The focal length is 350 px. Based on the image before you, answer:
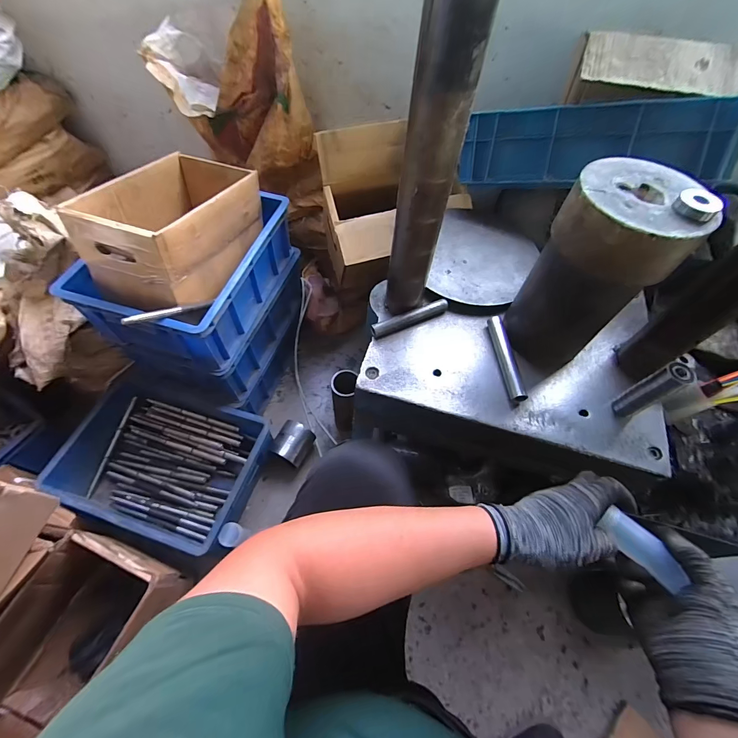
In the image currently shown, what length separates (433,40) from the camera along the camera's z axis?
12.43 inches

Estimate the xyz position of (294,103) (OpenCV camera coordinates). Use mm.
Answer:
(-176, -630, 838)

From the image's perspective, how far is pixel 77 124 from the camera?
3.835 feet

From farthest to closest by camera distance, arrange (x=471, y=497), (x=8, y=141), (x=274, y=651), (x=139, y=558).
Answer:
(x=8, y=141) → (x=471, y=497) → (x=139, y=558) → (x=274, y=651)

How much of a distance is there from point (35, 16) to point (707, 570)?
1.814 meters

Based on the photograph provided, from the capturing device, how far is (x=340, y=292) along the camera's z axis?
1.103 m

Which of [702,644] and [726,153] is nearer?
[702,644]

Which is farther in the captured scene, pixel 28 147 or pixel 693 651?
pixel 28 147

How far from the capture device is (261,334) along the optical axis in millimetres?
843

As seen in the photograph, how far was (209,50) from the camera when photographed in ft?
2.795

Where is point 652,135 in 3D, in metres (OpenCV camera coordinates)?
(0.460, -0.379, 0.574)

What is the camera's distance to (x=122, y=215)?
0.687m

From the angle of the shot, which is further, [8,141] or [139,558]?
[8,141]

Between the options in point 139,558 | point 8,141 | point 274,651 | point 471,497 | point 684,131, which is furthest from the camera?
point 8,141

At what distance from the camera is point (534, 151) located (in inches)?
25.36

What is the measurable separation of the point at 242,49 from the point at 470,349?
0.799 meters

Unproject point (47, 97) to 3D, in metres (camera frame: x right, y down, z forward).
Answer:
(-0.953, -0.806, 1.050)

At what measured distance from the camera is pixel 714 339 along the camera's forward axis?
2.221ft

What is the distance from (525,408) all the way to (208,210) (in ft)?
2.061

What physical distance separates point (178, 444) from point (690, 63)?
1236 millimetres

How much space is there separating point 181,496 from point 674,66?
1252 millimetres

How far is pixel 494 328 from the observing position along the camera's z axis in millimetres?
586

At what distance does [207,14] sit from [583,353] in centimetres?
112.3
